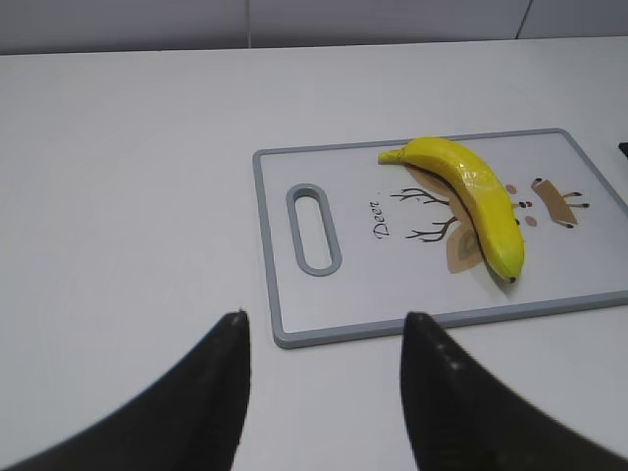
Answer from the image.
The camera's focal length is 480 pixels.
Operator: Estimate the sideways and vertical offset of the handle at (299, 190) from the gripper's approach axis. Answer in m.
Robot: It's 0.021 m left and 0.065 m down.
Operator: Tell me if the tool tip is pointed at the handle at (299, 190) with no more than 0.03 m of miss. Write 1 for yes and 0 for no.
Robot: 0
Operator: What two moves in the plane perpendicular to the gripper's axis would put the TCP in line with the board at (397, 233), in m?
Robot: You'd move 0.071 m right and 0.092 m down.
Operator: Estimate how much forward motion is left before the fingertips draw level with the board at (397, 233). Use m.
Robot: Close to 0.311 m.
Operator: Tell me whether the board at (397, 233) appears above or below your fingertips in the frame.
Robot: The board at (397, 233) appears above the fingertips in the frame.
